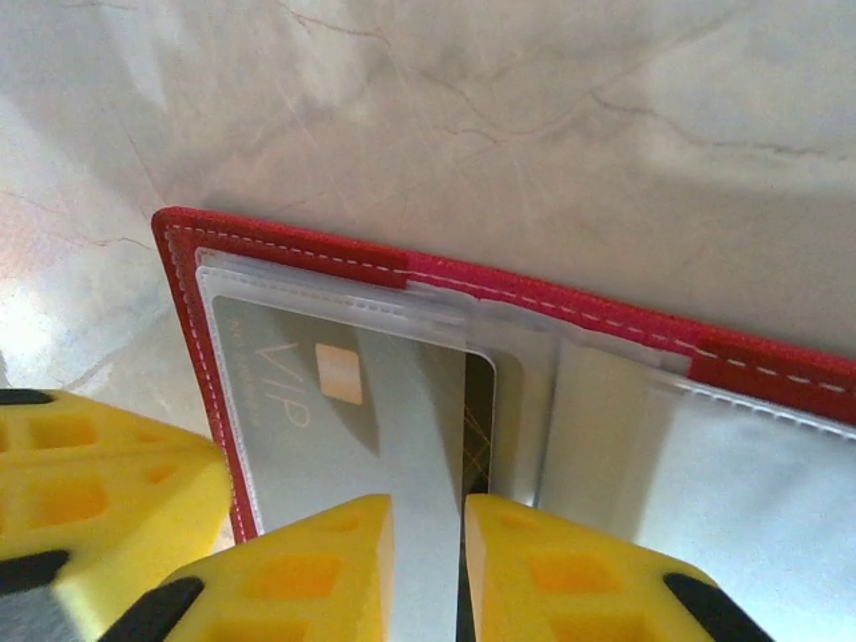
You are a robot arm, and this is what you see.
Prompt: For alignment with the pale grey credit card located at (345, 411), would you move the gripper left or right?
Response: left

Prompt: Is the card holder located at (693, 440) leftwards compared to the claw?
Response: no

Prompt: How far should I advance the hand so its fingertips are level with the pale grey credit card?
Response: 1.6 cm

